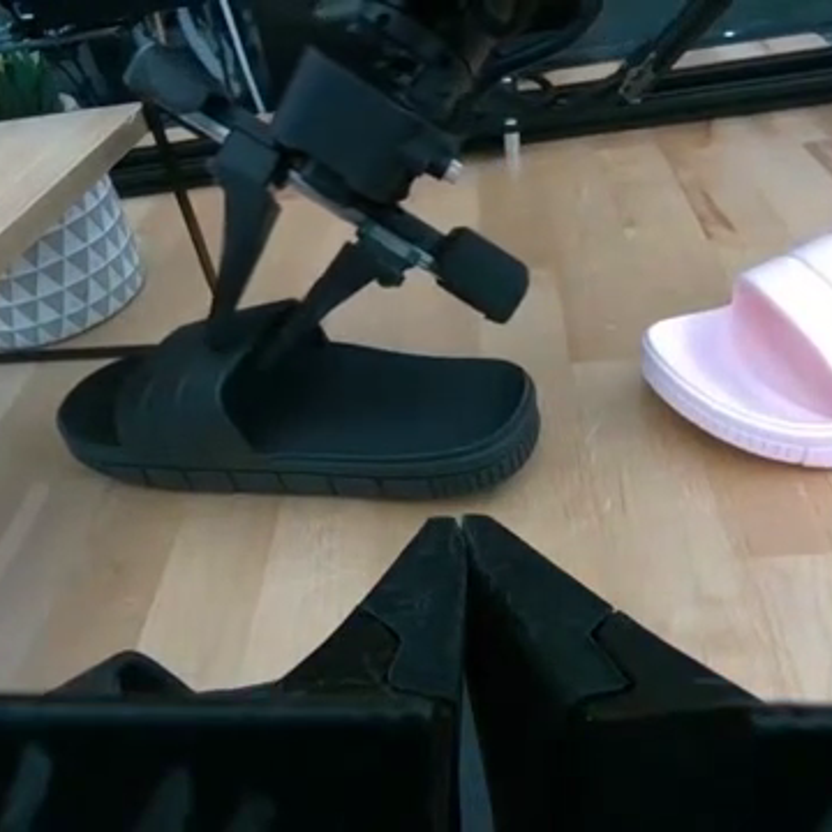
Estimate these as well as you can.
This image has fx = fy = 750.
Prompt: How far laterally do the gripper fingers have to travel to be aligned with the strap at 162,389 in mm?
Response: Left: 113 mm.

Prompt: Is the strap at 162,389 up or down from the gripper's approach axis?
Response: Down.

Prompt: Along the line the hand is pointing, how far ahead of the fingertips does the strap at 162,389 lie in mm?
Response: 226 mm.

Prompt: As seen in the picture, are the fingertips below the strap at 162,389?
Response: Yes.

